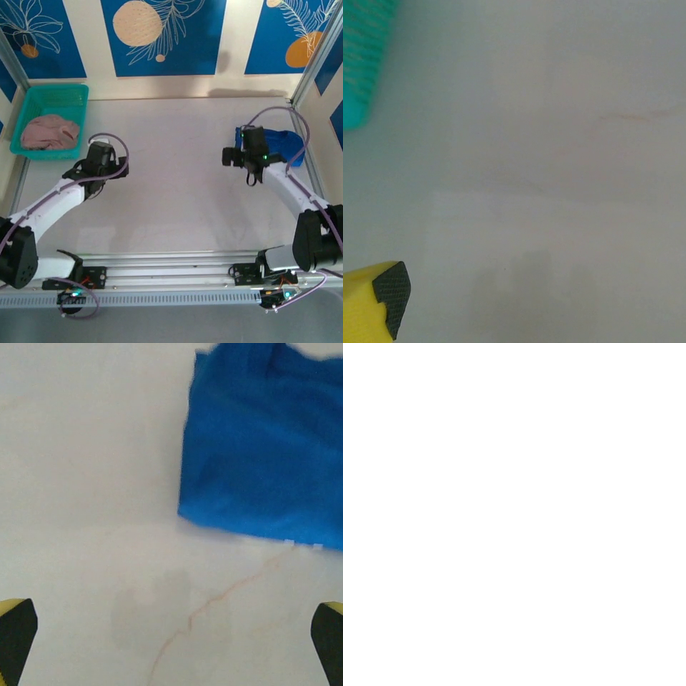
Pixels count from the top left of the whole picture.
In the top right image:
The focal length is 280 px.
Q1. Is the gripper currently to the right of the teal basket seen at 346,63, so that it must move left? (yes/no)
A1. yes

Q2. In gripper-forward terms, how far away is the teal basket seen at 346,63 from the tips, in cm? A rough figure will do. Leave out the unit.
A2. 13

